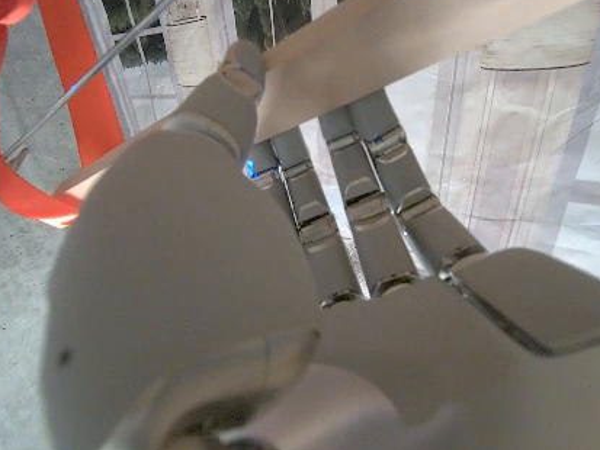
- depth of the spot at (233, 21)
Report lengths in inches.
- I'd say 23.0 in.
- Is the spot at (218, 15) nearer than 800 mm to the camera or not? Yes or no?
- Yes.
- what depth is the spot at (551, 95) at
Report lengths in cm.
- I'd say 43.7 cm.
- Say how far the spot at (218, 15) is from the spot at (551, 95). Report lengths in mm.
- I'd say 538 mm.
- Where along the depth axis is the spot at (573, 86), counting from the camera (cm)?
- Its depth is about 42.4 cm.
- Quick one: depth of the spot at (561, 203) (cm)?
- 48.1 cm or so.
